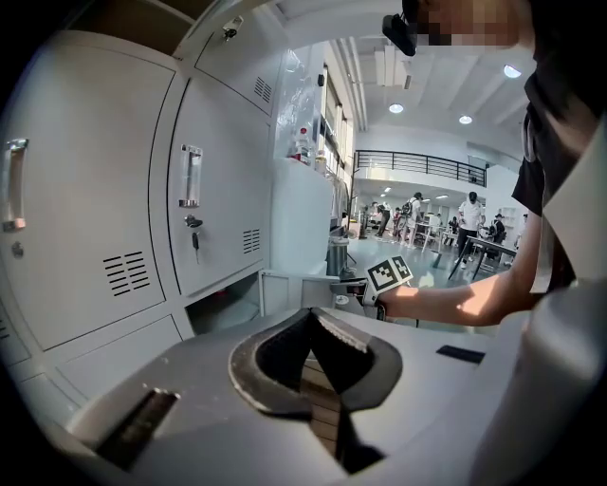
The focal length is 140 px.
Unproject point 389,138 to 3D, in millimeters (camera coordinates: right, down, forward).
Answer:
(3116, -3783, 4197)

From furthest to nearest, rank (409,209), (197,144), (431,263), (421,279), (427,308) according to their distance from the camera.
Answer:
(409,209) > (431,263) > (421,279) > (427,308) > (197,144)

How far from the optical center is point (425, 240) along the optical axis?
3.333 meters

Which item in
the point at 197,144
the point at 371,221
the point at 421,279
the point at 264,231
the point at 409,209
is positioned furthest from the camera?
the point at 371,221

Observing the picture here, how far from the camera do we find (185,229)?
21.4 centimetres

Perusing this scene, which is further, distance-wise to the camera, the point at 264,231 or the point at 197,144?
the point at 264,231

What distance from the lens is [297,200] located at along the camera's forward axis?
19.43 inches

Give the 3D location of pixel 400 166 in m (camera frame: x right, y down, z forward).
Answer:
(3.564, -2.747, 4.429)

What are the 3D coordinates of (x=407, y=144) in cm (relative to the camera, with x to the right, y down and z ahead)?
(369.2, -345.2, 396.0)

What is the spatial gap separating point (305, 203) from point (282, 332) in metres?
0.526

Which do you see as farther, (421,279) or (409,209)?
(409,209)

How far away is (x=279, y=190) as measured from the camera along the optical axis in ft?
1.470

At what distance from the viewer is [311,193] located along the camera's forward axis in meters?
0.584

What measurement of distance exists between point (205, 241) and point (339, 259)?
1.474 meters

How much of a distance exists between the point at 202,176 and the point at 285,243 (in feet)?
1.062

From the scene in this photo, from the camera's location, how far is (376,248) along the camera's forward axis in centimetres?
339.6

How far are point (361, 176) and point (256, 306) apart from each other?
18.857 feet

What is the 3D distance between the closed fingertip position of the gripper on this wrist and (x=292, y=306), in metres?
0.411

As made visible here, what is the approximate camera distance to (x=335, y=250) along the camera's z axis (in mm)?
1444

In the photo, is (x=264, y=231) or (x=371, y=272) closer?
(x=371, y=272)

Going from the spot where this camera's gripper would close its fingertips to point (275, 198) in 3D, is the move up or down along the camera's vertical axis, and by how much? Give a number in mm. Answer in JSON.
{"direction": "up", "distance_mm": 189}

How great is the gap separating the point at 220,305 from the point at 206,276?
1.219 feet

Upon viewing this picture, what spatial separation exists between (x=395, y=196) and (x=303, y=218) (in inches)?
205.14

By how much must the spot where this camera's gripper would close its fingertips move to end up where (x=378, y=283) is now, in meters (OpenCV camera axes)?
(0.148, 0.039, 0.168)

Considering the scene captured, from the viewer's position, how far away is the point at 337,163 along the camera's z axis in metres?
3.878

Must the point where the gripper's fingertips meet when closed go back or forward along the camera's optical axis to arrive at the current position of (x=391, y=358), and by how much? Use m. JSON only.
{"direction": "back", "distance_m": 0.063}

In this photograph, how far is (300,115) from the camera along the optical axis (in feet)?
1.963
